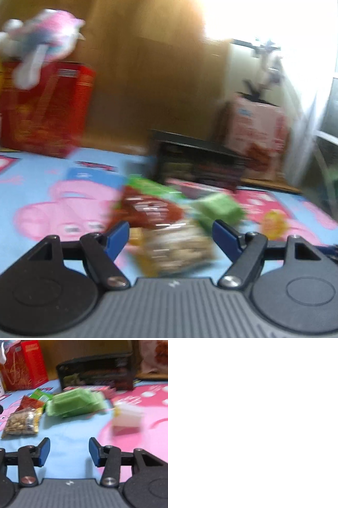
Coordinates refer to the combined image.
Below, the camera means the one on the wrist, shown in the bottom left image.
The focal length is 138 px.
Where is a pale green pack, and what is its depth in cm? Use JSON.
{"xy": [76, 404], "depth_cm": 24.0}
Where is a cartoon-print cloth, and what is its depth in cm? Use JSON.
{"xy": [72, 430], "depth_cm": 22.1}
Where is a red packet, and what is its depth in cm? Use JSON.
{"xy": [31, 402], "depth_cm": 29.5}
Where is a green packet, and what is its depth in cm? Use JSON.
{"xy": [41, 395], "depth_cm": 31.3}
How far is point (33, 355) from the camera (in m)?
0.51
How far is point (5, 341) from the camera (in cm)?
47.0
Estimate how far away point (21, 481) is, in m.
0.06
